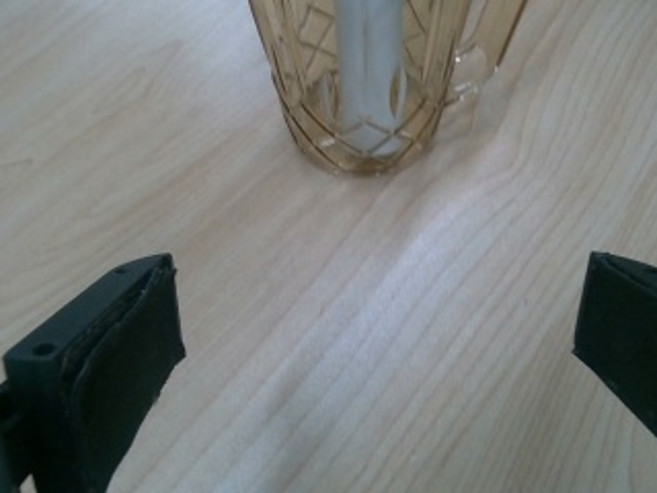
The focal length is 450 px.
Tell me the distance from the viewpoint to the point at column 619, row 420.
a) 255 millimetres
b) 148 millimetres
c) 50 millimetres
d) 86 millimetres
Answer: b) 148 millimetres
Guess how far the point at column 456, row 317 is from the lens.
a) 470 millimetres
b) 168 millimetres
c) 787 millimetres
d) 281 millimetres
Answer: b) 168 millimetres
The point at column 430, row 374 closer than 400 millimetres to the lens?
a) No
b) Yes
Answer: b) Yes
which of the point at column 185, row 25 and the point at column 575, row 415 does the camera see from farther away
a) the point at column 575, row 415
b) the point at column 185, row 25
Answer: b) the point at column 185, row 25
